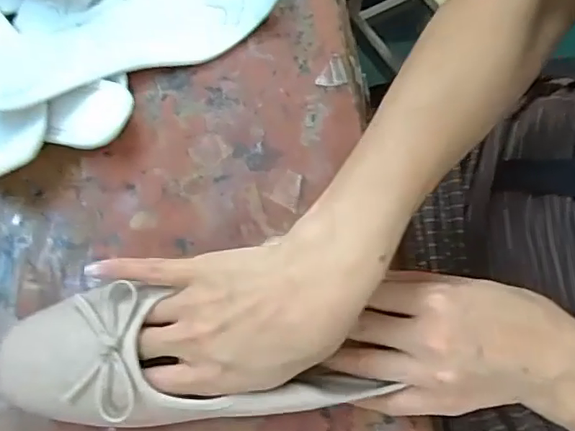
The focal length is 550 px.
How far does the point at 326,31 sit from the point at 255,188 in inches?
5.61

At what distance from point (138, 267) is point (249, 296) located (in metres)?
0.071

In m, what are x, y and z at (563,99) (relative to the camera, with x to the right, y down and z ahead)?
(0.207, -0.087, 0.414)

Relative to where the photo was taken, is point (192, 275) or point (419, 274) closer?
point (192, 275)

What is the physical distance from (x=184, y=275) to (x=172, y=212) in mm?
76

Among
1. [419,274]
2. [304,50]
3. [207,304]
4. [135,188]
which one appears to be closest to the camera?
[207,304]

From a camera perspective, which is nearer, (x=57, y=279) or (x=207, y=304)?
(x=207, y=304)

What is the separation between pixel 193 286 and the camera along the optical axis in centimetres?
30.6

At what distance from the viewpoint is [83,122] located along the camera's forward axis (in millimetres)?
374

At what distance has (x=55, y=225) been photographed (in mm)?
371

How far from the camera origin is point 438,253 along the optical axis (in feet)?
1.445

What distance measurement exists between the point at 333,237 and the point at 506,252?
0.182 meters

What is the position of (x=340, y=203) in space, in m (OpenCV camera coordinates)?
(0.028, -0.006, 0.290)

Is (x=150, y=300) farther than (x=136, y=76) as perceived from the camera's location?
No

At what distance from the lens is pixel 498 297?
31.8 centimetres

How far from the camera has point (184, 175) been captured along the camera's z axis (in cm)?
38.7

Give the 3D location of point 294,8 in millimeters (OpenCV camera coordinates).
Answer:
(5, -165, 433)

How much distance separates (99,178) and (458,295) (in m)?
0.247

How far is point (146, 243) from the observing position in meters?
0.369

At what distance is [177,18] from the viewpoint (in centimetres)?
41.6

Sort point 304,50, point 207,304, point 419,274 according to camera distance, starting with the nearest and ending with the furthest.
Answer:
point 207,304
point 419,274
point 304,50

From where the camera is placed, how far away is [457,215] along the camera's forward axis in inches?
17.12

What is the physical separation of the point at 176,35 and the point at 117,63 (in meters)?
0.051
